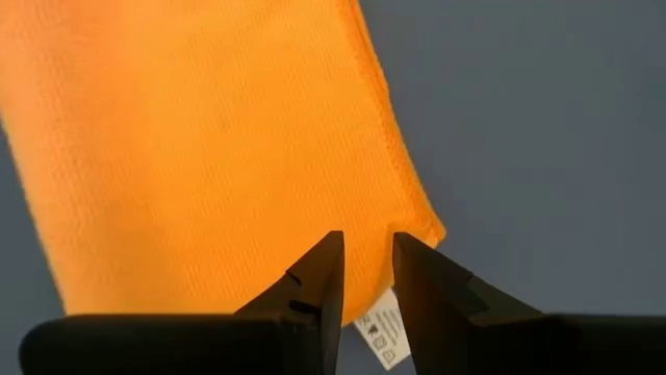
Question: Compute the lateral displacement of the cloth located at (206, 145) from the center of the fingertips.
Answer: 6.4 centimeters to the left.

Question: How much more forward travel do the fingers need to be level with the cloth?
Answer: It's 4.3 centimeters.

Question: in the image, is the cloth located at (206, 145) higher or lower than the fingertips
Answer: In the image, the cloth located at (206, 145) appears higher than the fingertips.

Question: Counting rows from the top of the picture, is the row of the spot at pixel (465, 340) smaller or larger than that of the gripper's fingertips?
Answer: The row number is larger for the spot at pixel (465, 340).

